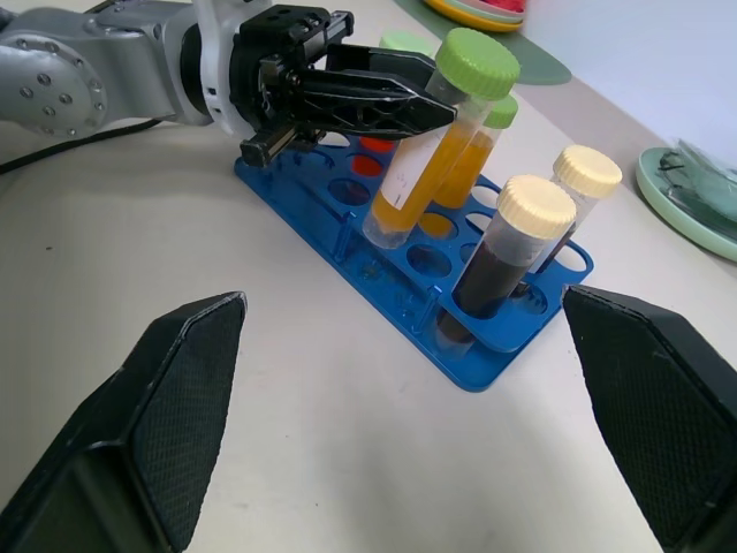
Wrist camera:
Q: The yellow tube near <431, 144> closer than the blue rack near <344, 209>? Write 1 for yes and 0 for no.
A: 1
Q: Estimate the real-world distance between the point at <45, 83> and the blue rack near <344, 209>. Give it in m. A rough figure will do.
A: 0.17 metres
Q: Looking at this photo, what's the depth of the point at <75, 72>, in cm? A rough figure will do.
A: 23 centimetres
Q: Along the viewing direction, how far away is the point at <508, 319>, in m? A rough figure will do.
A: 0.26 metres
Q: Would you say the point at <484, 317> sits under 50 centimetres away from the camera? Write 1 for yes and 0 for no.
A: 1
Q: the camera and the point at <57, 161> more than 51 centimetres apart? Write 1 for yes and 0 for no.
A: 0
